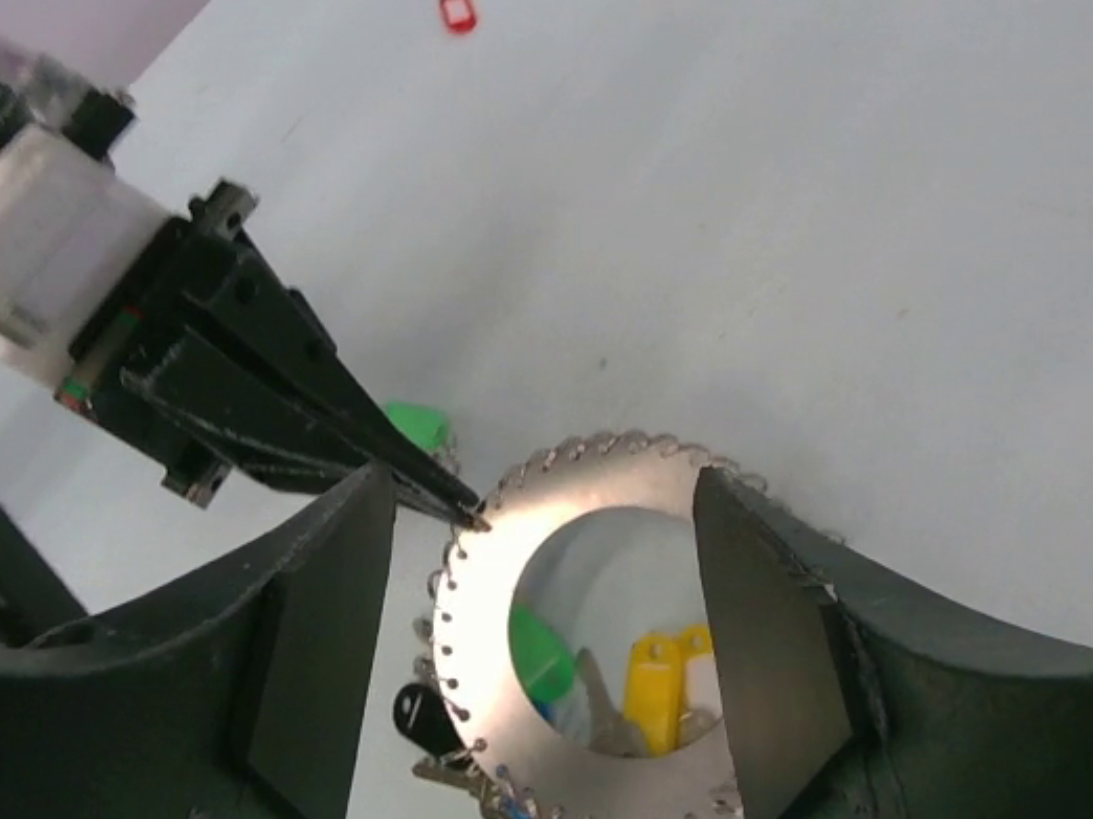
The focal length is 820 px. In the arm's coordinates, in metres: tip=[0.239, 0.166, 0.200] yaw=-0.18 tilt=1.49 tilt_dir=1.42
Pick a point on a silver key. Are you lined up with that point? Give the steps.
Silver key: pixel (616, 736)
Spot straight below the gripper: (738, 703)
Offset right in the image ≈ -0.044 m
Offset up in the image ≈ -0.008 m
Image right, in the arm's axes = (cos(yaw), sin(yaw)) = (cos(-0.18), sin(-0.18)) = (0.984, -0.179)
Image up, in the arm's axes = (-sin(yaw), cos(yaw)) = (0.179, 0.984)
Move = offset right × image right + offset up × image up = -0.044 × (0.984, -0.179) + (-0.008) × (0.179, 0.984) = (-0.045, 0.000) m
New position = tip + move = (0.239, 0.166) + (-0.045, 0.000) = (0.194, 0.166) m
Distance to move = √((-0.045)² + 0.000²) = 0.045 m
Lined up (within 0.02 m)? 0.045 ≥ 0.02, so no
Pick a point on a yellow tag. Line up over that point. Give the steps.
Yellow tag: pixel (654, 688)
Spot straight below the gripper: (738, 703)
Offset right in the image ≈ -0.029 m
Offset up in the image ≈ 0.007 m
Image right, in the arm's axes = (cos(yaw), sin(yaw)) = (cos(-0.18), sin(-0.18)) = (0.984, -0.179)
Image up, in the arm's axes = (-sin(yaw), cos(yaw)) = (0.179, 0.984)
Move = offset right × image right + offset up × image up = -0.029 × (0.984, -0.179) + 0.007 × (0.179, 0.984) = (-0.027, 0.012) m
New position = tip + move = (0.239, 0.166) + (-0.027, 0.012) = (0.212, 0.178) m
Distance to move = √((-0.027)² + 0.012²) = 0.030 m
Lined up before the move (within 0.02 m)? 0.030 ≥ 0.02, so no
